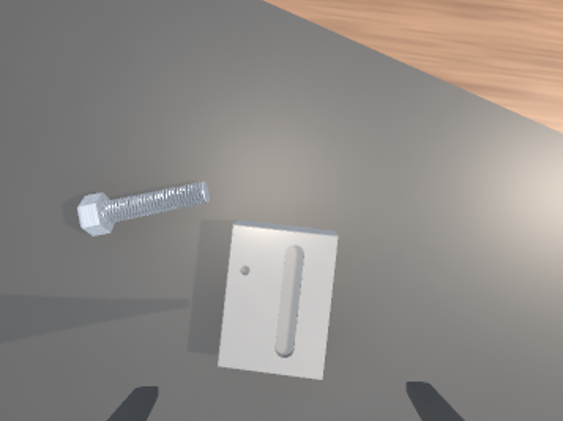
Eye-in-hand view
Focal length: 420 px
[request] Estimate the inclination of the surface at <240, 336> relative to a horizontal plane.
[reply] about 0 degrees
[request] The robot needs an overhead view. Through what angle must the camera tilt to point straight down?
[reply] about 4 degrees
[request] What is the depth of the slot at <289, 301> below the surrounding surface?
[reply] about 0.4 cm
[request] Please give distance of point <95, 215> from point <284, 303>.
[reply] about 10.4 cm
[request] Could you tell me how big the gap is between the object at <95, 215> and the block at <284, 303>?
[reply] about 1.7 cm
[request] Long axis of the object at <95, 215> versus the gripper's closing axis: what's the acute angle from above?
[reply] about 11 degrees
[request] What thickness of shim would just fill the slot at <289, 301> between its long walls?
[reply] about 0.9 cm
